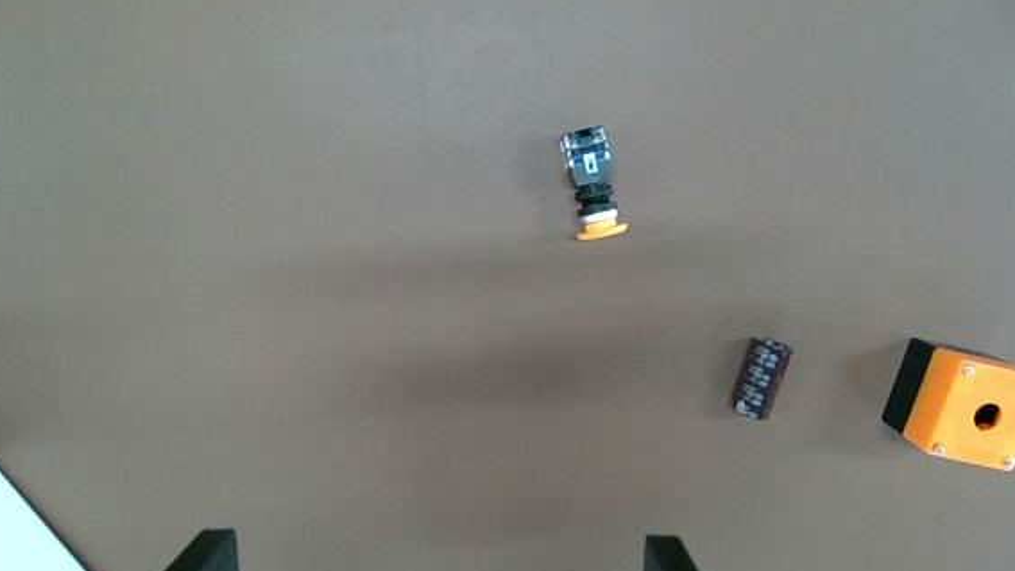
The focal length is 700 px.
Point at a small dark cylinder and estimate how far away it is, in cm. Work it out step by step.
Location: (763, 378)
Opposite edges: (746, 415), (773, 340)
Apparent size = sqrt((773 - 746)**2 + (415 - 340)**2) = 80 px
Physical size ~ 6.5 cm
Depth = focal length * physical size / apparent size = 700 * 6.5 / 80 = 56.9 cm
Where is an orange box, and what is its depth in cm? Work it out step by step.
Location: (969, 403)
Opposite edges: (946, 459), (980, 357)
Apparent size = sqrt((980 - 946)**2 + (459 - 357)**2) = 108 px
Physical size ~ 8.1 cm
Depth = focal length * physical size / apparent size = 700 * 8.1 / 108 = 52.5 cm
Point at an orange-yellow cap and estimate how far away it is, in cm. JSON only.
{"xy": [602, 230], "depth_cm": 50.9}
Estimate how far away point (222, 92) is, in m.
0.52
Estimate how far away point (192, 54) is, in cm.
51.1
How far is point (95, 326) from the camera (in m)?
0.56
